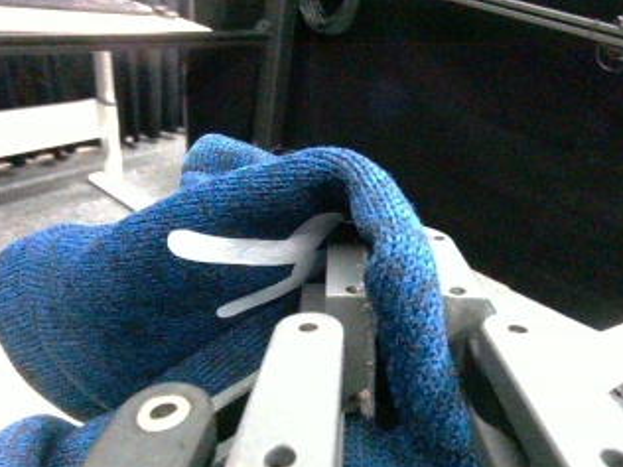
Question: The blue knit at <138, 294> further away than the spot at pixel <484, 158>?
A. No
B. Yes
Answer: A

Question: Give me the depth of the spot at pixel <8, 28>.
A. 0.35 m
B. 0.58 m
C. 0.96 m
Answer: C

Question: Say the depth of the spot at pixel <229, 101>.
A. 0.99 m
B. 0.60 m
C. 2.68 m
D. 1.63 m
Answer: D

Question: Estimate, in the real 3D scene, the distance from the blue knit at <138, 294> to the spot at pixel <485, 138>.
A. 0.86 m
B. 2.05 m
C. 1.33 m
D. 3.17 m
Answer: C

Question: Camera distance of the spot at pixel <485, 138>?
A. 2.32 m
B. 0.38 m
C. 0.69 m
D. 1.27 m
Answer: D

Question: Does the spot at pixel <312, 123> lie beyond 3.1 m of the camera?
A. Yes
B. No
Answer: B

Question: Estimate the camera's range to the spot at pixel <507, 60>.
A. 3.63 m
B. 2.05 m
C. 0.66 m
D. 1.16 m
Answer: D

